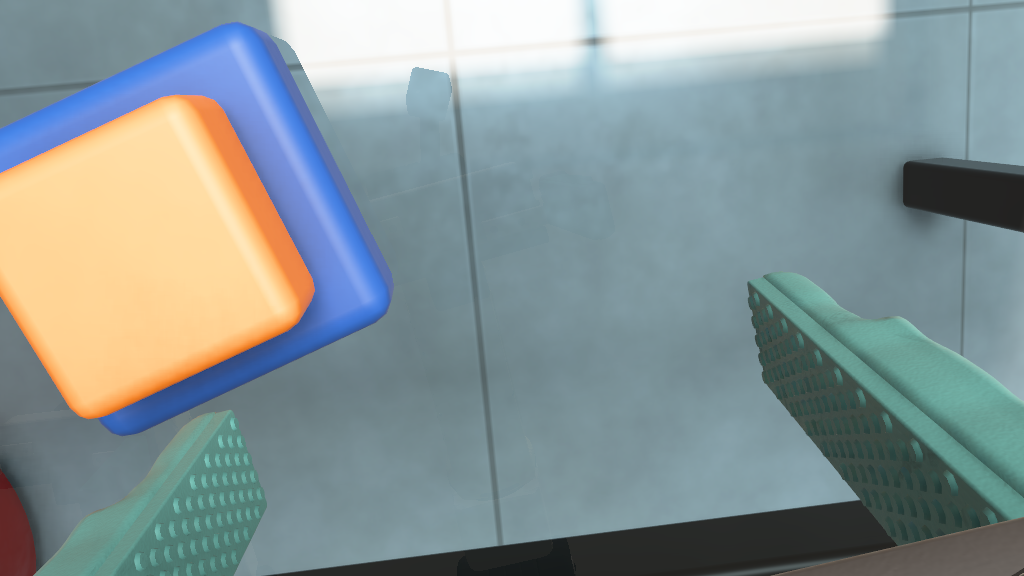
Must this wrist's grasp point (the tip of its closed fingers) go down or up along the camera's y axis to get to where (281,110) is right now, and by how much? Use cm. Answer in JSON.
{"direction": "up", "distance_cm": 7.0}

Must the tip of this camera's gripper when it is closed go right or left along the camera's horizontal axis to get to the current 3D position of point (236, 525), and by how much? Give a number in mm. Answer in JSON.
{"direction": "left", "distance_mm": 52}

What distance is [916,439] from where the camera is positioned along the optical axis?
0.11m

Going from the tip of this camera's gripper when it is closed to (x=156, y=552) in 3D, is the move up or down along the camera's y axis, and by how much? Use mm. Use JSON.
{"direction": "down", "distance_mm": 19}

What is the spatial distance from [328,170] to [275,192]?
0.63 inches

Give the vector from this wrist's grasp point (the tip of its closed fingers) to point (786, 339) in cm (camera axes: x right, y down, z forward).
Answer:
(5.2, -1.4, -2.7)

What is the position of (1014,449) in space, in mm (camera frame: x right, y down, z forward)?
(57, 18, 97)

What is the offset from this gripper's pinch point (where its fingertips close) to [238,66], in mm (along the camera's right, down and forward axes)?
(-68, -80, 38)

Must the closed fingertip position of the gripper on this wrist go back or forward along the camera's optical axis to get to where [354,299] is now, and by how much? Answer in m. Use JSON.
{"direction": "forward", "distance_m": 0.054}

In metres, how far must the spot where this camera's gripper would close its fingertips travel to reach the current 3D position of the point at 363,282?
0.07

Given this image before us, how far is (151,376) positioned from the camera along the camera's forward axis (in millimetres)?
201

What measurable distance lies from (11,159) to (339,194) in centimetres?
8.3

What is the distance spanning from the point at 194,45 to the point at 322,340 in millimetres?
84

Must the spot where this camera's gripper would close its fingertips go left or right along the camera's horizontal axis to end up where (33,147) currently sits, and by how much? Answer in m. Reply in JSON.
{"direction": "left", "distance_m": 0.120}

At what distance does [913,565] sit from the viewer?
69 millimetres

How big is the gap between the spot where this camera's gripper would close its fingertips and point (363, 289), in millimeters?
70

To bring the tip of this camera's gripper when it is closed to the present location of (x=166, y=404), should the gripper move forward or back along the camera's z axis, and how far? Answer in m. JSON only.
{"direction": "forward", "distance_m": 0.056}

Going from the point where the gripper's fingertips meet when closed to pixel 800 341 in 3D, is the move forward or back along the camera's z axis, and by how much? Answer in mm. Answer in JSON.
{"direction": "back", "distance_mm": 37}

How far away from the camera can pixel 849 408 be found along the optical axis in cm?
12.9

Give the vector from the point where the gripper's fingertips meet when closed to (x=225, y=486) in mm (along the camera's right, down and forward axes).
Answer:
(-54, 16, -14)
